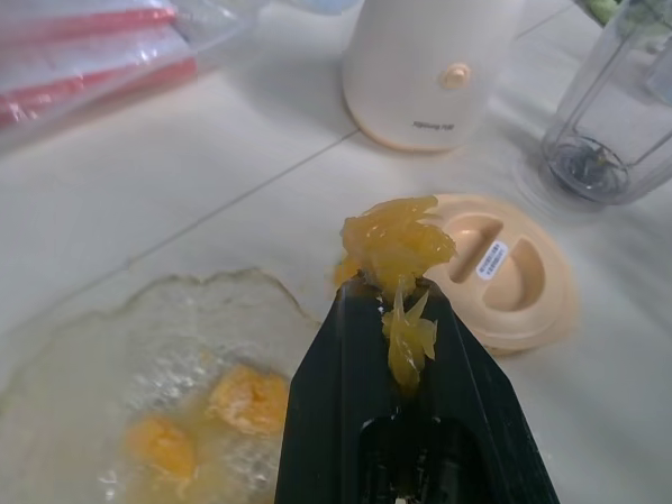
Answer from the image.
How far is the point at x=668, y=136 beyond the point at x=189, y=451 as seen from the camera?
About 9.4 cm.

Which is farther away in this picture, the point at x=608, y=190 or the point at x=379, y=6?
The point at x=608, y=190.

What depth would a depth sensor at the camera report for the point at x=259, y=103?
About 39.7 cm.

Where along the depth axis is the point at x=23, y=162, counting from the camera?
About 31.6 cm.

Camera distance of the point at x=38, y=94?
About 31.6 cm.

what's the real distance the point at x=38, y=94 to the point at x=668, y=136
About 46.1 cm.

